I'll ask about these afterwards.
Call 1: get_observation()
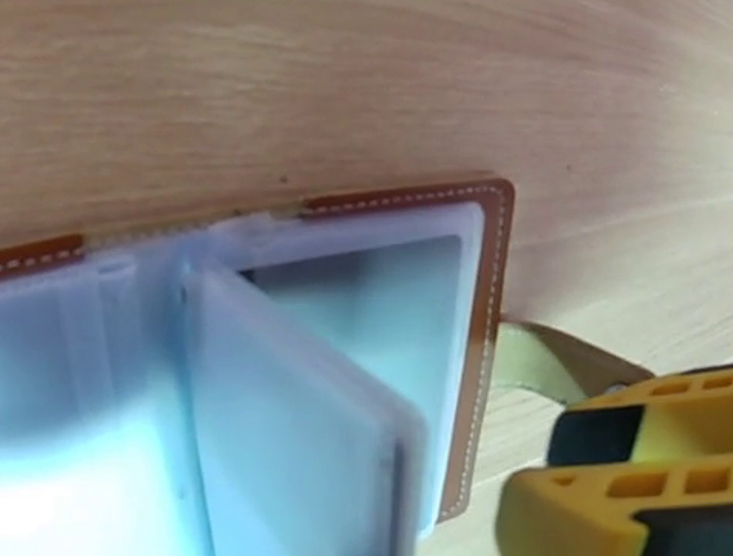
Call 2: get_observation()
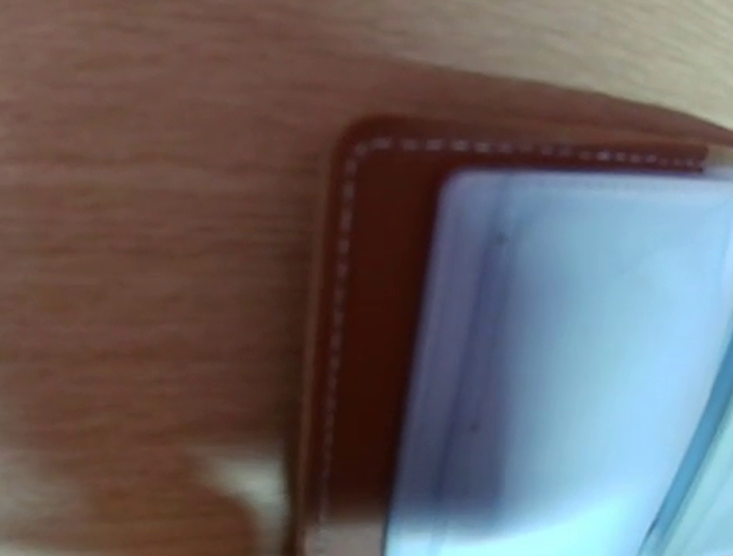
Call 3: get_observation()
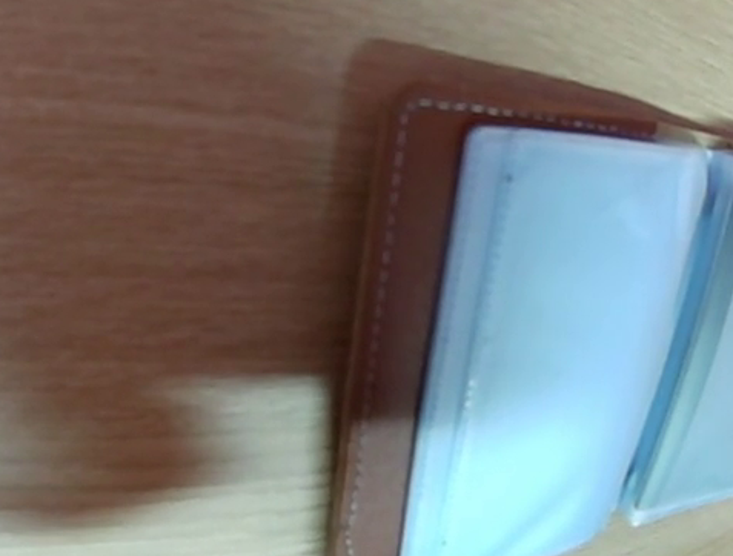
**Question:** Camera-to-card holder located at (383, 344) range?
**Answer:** ~10.1 centimetres

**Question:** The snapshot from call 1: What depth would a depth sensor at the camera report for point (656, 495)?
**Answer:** ~9.3 centimetres

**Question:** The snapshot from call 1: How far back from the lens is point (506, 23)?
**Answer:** ~13.8 centimetres

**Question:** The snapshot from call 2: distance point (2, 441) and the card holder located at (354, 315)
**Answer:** ~5.0 centimetres

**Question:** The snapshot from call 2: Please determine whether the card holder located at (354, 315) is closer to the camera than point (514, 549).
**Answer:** yes

